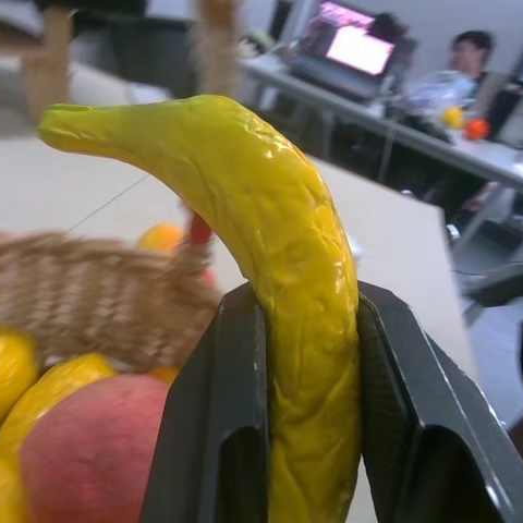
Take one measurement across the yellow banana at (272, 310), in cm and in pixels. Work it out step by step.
Actual span ≈ 8.6 cm
Opposite edges: (150, 105), (359, 455)
Apparent span = √((359 - 150)² + (455 - 105)²) = 408 px
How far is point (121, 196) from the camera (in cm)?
44.9
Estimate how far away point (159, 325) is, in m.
0.25
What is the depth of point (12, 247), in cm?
22.2
